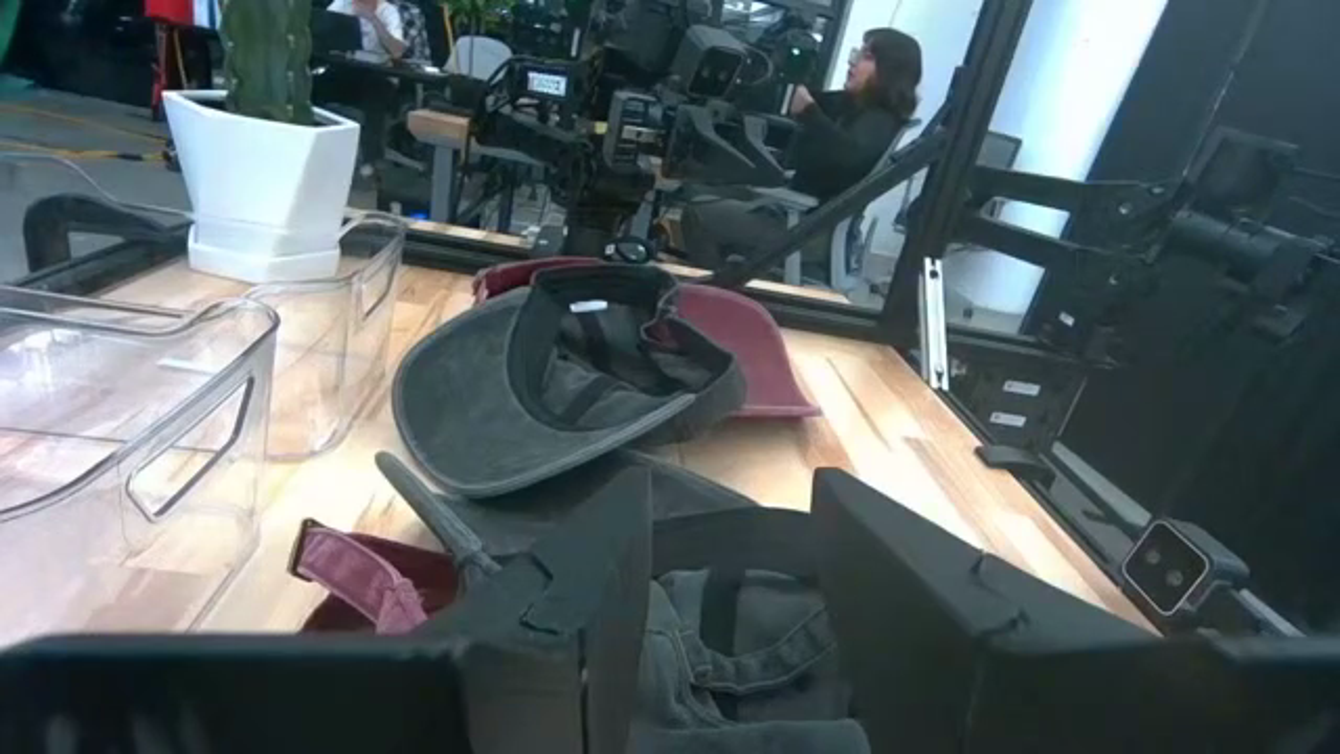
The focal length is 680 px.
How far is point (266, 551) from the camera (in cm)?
31.8
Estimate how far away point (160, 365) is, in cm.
32.8
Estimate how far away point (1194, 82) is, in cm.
219.9
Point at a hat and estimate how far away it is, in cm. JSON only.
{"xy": [570, 369], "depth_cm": 48.6}
